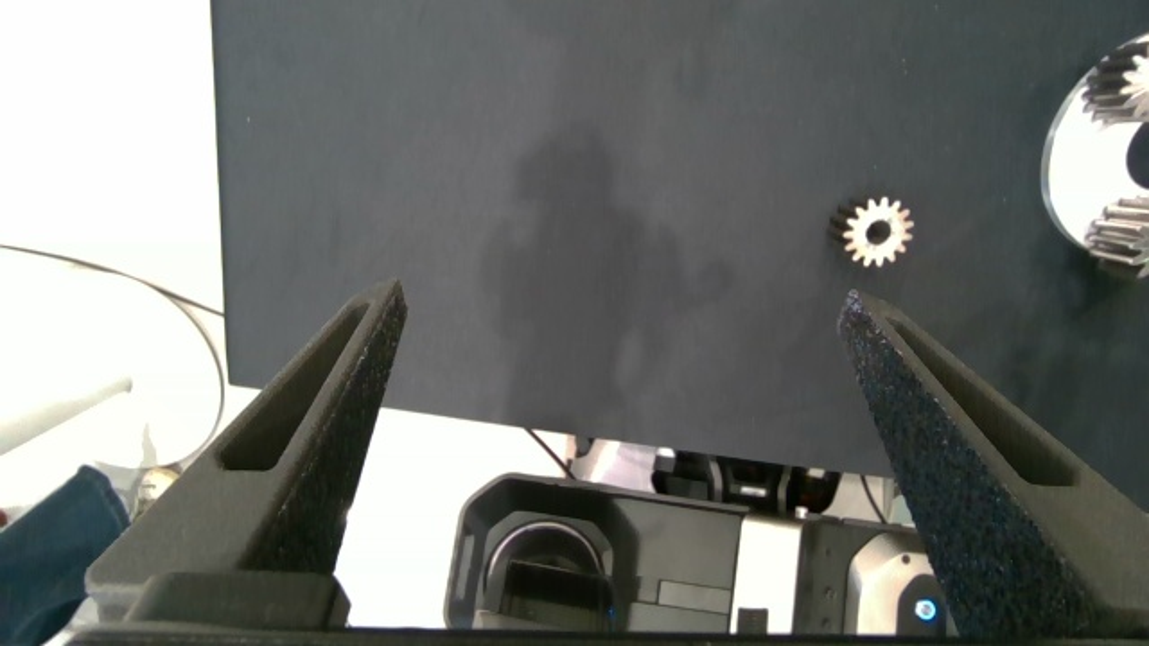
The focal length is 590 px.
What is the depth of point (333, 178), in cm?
37.1
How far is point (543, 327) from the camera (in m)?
0.40
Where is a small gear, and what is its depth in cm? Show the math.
Position in the image: (871, 225)
Endpoints: (847, 241), (908, 221)
Span in the image = sqrt((908 - 847)**2 + (241 - 221)**2) = 64 px
Physical span ~ 3.8 cm
Depth = focal length * physical span / span in the image = 590 * 3.8 / 64 = 35.0 cm
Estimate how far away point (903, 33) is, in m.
0.34
